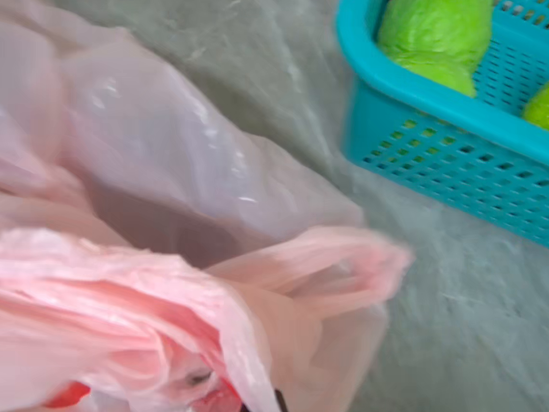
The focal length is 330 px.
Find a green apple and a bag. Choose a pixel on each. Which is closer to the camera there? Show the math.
Green apple: pixel (441, 11), depth ~ 20.6 cm
Bag: pixel (80, 266), depth ~ 7.6 cm
Depths: 7.6 < 20.6
Closer to the camera: bag
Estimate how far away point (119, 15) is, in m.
0.254
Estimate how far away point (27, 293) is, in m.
0.075
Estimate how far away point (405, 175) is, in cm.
21.6
